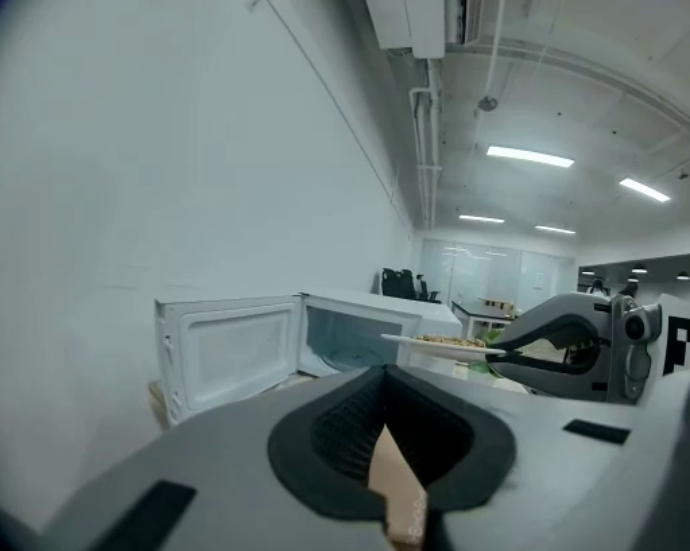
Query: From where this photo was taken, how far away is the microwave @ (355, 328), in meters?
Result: Approx. 0.773 m
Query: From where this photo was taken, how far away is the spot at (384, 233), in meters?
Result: Approx. 2.543 m
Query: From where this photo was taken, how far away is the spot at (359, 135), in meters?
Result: Approx. 1.462 m
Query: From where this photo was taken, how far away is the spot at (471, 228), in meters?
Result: Approx. 4.354 m
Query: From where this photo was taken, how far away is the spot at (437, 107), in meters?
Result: Approx. 1.513 m
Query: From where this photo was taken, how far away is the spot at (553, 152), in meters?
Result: Approx. 2.018 m
